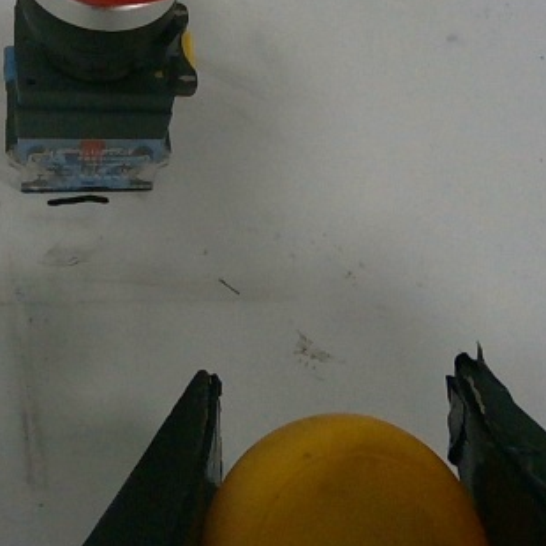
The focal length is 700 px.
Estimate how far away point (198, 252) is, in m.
0.17
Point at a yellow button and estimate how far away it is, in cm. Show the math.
Location: (342, 534)
Edge pixels: (205, 526), (481, 526)
Span in pixels = 481 − 205 = 276 px
True span ≈ 3.2 cm
Distance = focal length × true span ÷ span in pixels = 700 × 3.2 ÷ 276 = 8.1 cm
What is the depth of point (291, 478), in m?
0.08
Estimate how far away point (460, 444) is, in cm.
9.8
